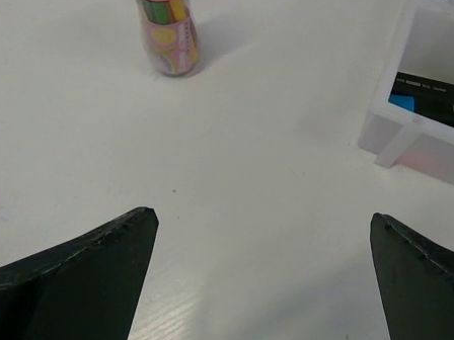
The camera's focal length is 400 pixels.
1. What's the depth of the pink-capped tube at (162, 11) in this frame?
About 29.2 centimeters
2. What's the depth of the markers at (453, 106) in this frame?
About 35.7 centimeters
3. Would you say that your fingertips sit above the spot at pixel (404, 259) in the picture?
Yes
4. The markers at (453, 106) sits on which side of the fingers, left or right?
Right
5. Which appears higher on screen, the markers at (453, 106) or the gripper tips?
The markers at (453, 106)
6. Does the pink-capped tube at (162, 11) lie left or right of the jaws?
Left
